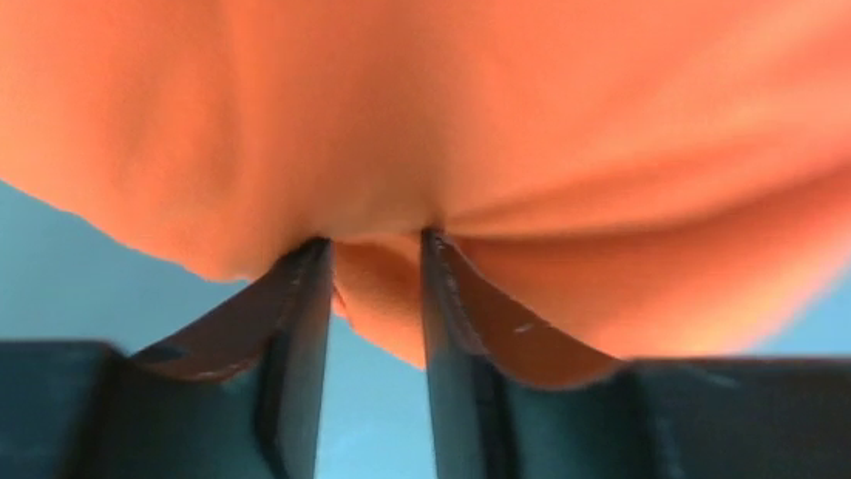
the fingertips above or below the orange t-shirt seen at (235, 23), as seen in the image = Below
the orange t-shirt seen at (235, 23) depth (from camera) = 121 millimetres
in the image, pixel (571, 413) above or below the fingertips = Below
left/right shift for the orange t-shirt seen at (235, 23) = Left: 28 millimetres
